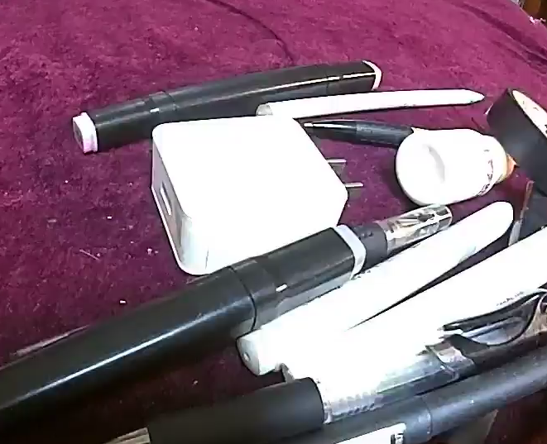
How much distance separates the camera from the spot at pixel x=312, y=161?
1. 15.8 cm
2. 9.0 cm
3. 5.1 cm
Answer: 1
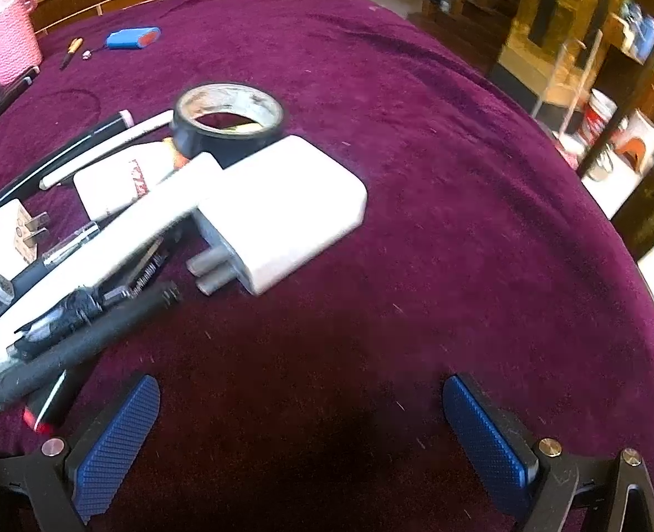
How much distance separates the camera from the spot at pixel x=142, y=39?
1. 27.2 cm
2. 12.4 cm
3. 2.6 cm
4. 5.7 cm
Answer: 1
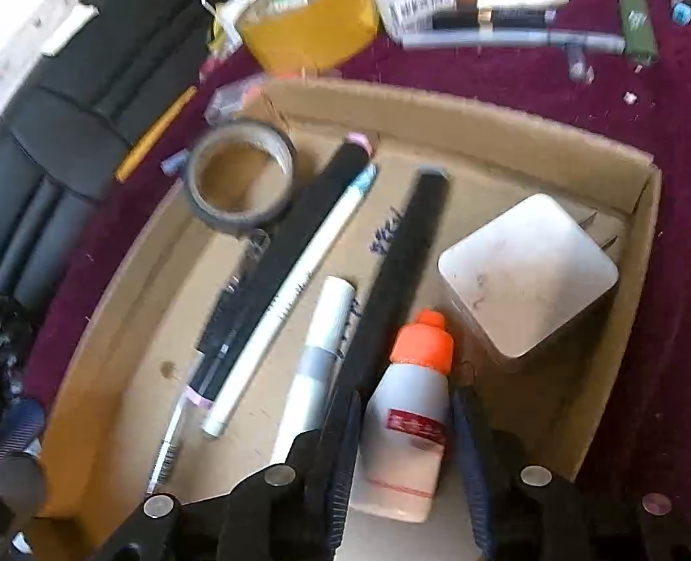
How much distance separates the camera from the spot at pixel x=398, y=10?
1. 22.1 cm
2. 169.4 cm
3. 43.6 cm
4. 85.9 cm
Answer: 1
